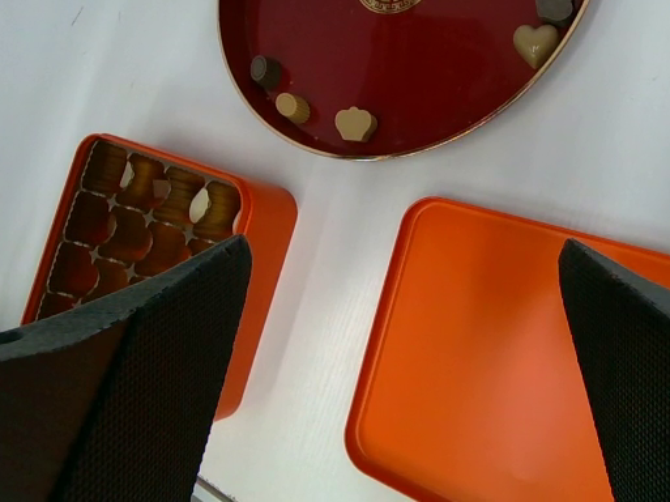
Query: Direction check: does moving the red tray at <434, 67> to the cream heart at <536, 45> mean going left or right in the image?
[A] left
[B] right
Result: B
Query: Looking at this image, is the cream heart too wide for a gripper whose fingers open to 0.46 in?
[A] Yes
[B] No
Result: A
